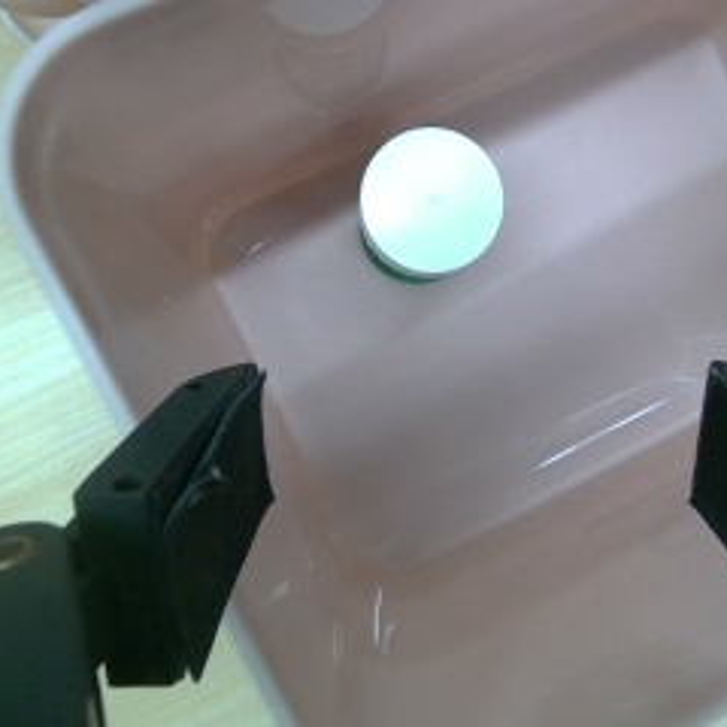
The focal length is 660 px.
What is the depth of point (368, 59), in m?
0.203
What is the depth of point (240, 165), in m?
0.214
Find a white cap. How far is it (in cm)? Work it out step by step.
Location: (428, 201)
Endpoints: (431, 128), (431, 280)
Size in pixels = 280 - 128 = 152 px
Actual size ≈ 4.1 cm
Distance from the camera = focal length * actual size / size in pixels = 660 * 4.1 / 152 = 17.8 cm
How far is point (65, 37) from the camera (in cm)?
10.3
